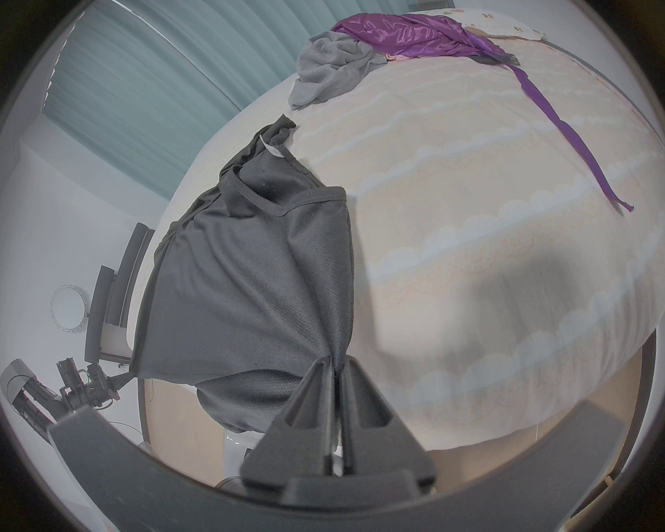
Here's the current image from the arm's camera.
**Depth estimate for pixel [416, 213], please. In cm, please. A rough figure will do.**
It's roughly 11 cm from the lens.

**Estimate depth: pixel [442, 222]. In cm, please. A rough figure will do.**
Depth: 10 cm.

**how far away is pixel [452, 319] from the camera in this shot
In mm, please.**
That's 84 mm.

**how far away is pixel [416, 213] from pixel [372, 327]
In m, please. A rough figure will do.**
Just about 0.08 m.

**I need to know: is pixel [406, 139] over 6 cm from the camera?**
yep

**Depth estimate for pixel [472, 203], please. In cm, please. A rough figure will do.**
Pixel [472, 203] sits about 10 cm away.

